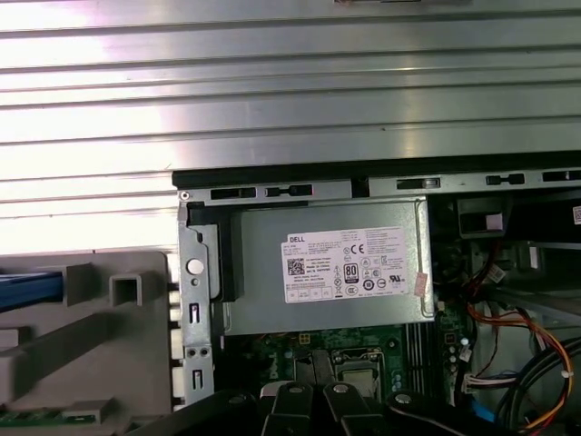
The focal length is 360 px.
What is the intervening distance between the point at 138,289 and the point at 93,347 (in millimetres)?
80

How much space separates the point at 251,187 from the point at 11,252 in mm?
321

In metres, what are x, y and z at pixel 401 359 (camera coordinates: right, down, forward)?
(0.112, 0.138, 0.360)

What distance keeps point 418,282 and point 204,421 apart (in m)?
0.168

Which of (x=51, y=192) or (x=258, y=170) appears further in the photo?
(x=51, y=192)

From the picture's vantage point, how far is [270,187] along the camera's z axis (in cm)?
21.3

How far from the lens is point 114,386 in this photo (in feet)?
1.198

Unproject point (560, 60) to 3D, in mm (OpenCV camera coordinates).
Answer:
(301, -181, 397)

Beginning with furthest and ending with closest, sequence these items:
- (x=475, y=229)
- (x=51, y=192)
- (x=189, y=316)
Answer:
1. (x=51, y=192)
2. (x=475, y=229)
3. (x=189, y=316)

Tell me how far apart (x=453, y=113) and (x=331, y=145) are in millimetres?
140

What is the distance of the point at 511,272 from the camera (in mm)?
369

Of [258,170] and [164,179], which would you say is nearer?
[258,170]

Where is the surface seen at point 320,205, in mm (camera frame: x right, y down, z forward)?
(19, -10, 223)

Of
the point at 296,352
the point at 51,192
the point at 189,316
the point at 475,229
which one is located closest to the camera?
the point at 189,316

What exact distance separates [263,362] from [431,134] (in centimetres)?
29.9

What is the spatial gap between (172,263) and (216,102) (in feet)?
0.587

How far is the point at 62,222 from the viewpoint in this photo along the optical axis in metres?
0.378

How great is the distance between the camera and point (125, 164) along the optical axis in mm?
381

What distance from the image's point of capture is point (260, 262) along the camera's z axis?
0.727ft

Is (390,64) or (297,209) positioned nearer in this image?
(297,209)

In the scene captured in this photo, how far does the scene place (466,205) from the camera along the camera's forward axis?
0.228 metres

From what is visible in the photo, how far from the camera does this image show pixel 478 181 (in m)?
0.217

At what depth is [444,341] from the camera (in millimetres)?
357
